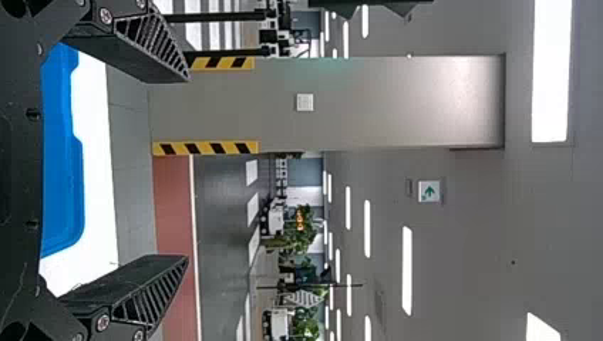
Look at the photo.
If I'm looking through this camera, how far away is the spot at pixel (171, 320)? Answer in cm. 270.4 centimeters.
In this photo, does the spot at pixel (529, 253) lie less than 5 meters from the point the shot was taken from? Yep.
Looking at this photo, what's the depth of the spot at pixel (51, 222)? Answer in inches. 13.1 inches.
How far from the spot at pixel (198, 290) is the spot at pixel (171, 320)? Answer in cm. 75.5 centimeters.
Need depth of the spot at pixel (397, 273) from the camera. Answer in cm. 489.6 centimeters.
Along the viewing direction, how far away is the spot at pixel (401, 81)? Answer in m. 2.314 meters.
